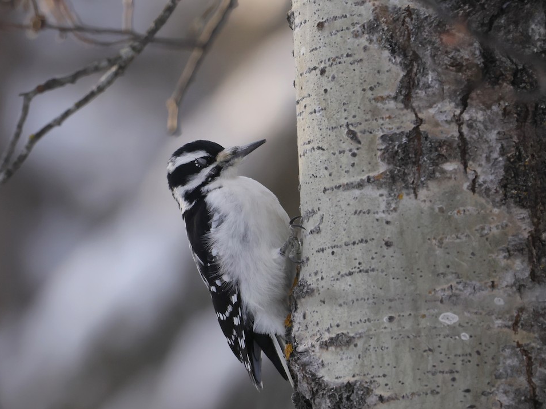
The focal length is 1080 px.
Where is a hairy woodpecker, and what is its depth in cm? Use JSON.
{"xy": [237, 248], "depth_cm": 80.1}
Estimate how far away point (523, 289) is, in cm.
54.7
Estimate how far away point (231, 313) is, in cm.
81.6
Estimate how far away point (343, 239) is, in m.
0.576
